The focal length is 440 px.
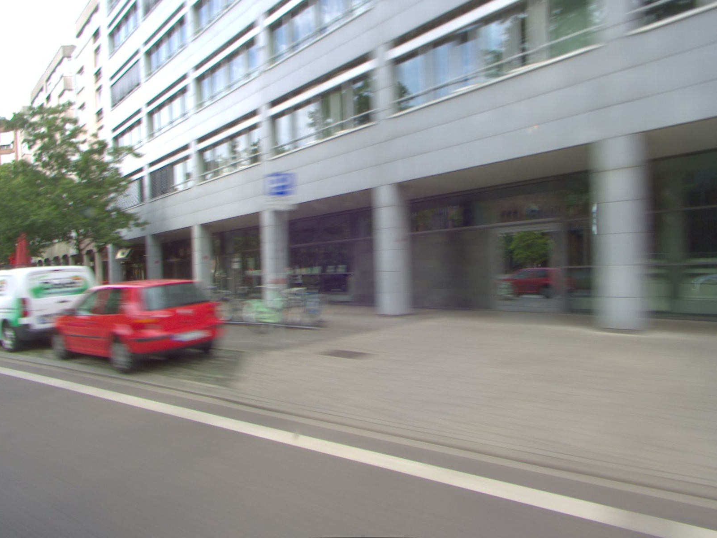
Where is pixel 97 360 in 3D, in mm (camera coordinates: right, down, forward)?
(-4888, 1655, 8268)

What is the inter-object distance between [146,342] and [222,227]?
650 inches

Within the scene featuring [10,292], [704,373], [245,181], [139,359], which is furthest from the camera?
[245,181]

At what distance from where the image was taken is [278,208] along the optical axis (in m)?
8.20

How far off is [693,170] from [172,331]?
13167 mm

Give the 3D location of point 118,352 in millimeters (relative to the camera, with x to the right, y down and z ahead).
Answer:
(-3910, 1304, 7190)

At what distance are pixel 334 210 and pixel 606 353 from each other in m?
11.9

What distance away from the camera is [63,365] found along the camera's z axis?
802cm

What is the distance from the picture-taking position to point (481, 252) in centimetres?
1341

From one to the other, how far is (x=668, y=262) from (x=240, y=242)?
74.0ft

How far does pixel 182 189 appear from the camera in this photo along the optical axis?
73.9ft

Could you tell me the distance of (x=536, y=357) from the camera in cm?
694

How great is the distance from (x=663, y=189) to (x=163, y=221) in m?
22.4

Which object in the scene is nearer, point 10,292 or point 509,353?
point 509,353

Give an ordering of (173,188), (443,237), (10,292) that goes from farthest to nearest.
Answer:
(173,188), (443,237), (10,292)

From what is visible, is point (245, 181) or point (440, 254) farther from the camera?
point (245, 181)

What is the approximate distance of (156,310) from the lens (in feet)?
23.2

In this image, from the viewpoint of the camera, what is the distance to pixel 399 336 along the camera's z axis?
9183 mm

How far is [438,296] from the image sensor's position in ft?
47.7

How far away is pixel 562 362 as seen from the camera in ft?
21.7

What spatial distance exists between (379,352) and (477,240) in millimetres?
6975

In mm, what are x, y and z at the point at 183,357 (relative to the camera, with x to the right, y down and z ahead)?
(-3237, 1575, 8120)

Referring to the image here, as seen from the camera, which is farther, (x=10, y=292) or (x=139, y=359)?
(x=10, y=292)
